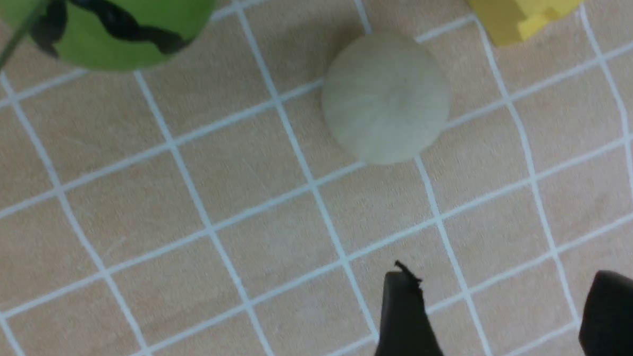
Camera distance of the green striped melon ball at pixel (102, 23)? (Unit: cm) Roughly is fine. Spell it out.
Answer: Thirteen centimetres
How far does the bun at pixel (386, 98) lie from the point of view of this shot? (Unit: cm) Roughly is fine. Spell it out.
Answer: Twenty-one centimetres
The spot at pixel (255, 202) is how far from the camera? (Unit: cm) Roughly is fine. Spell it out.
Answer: Twenty-one centimetres
